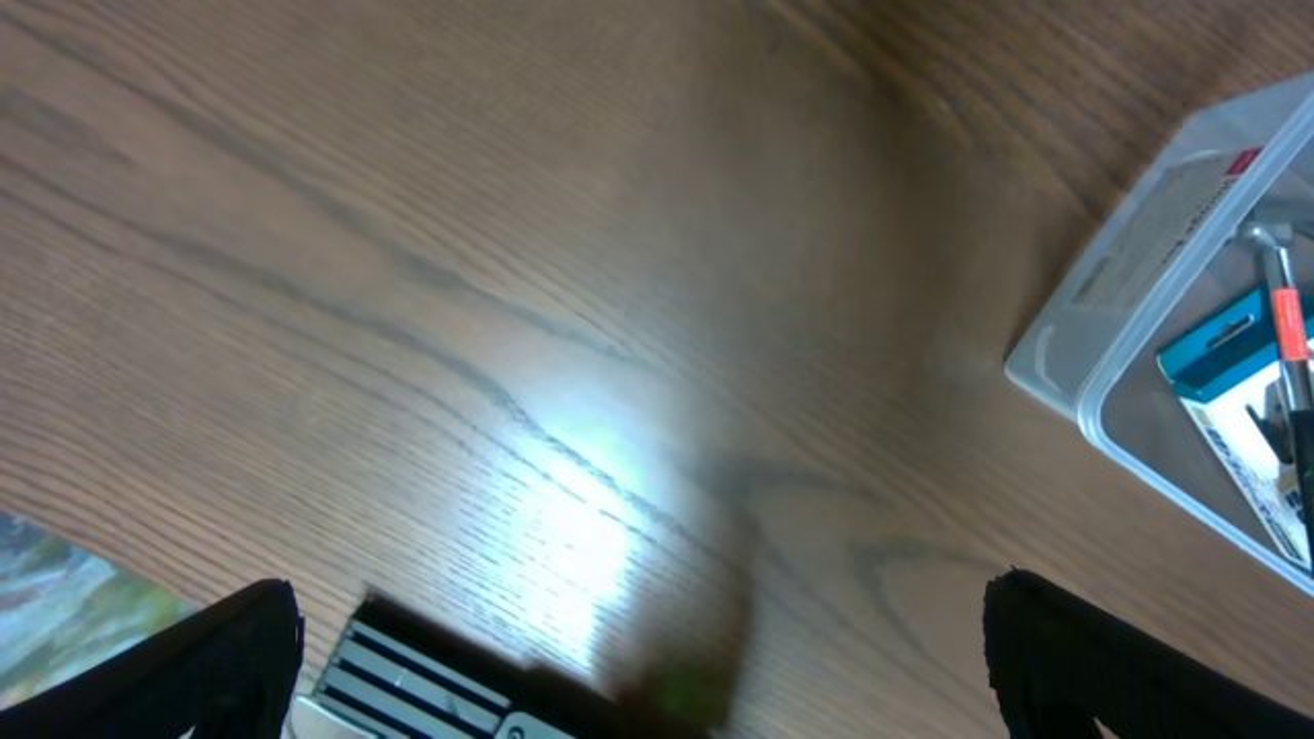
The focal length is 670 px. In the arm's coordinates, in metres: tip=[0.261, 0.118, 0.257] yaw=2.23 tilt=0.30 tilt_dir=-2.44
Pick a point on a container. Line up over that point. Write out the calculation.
Container: pixel (1161, 269)
Where the gripper would land: (665, 354)
Offset right in the image ≈ 0.198 m
Offset up in the image ≈ 0.048 m
Image right, in the arm's axes = (cos(yaw), sin(yaw)) = (cos(2.23), sin(2.23)) = (-0.612, 0.790)
Image up, in the arm's axes = (-sin(yaw), cos(yaw)) = (-0.790, -0.612)
Move = offset right × image right + offset up × image up = 0.198 × (-0.612, 0.790) + 0.048 × (-0.790, -0.612) = (-0.159, 0.127) m
Goal = tip + move = (0.261, 0.118) + (-0.159, 0.127) = (0.102, 0.245) m
Distance to move = √((-0.159)² + 0.127²) = 0.203 m
Lined up to begin with (within 0.02 m)? 0.203 ≥ 0.02, so no
